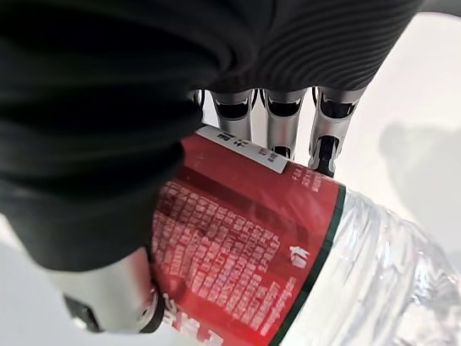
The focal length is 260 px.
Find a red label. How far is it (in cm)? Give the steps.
Pixel: (241, 245)
Opposite edges: (194, 336), (268, 168)
Size in pixels = √((268 - 194)² + (336 - 168)²) = 184 px
Physical size ≈ 6.3 cm
Depth = focal length · physical size / size in pixels = 260 · 6.3 / 184 = 8.9 cm
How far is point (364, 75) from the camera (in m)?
0.084
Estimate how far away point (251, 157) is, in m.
0.098
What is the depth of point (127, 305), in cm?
8.0
